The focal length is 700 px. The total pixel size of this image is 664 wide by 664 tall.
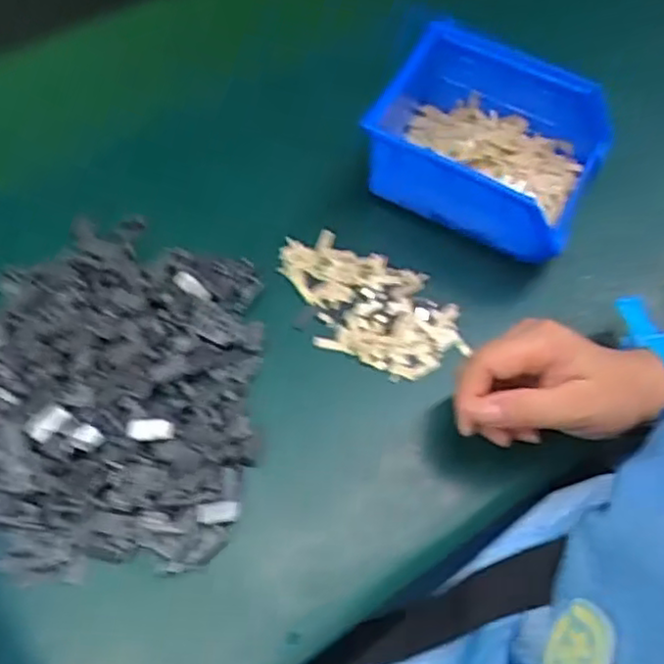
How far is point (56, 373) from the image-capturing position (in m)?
0.40

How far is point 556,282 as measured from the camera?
0.45 metres

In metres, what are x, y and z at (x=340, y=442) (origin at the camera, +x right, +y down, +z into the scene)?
(0.005, 0.064, 0.410)

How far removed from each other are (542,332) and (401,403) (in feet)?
0.32

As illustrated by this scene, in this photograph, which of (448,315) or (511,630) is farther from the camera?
(448,315)

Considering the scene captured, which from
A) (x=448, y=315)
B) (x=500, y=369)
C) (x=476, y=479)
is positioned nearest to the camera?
(x=500, y=369)

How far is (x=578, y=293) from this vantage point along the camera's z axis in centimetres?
45.7

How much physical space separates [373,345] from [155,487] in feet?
0.50

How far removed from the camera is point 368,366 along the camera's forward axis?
0.43 meters

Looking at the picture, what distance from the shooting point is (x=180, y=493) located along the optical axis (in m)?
0.38

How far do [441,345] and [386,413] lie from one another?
2.30 inches

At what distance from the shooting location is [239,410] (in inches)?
15.99

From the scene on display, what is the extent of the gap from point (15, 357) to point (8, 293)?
0.05 meters

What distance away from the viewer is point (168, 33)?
27.85 inches

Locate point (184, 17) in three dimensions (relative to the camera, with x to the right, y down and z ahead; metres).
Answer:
(-0.143, -0.306, 0.686)

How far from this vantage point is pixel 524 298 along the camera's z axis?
457 millimetres

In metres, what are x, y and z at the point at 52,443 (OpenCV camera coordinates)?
(-0.148, 0.059, 0.375)

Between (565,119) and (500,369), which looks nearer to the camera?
(500,369)

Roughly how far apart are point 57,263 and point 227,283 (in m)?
0.10

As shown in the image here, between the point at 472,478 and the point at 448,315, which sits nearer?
the point at 472,478

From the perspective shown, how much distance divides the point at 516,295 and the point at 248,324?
0.18 metres

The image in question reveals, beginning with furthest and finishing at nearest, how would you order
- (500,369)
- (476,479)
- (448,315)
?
1. (448,315)
2. (476,479)
3. (500,369)

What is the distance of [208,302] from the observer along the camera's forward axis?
1.412ft
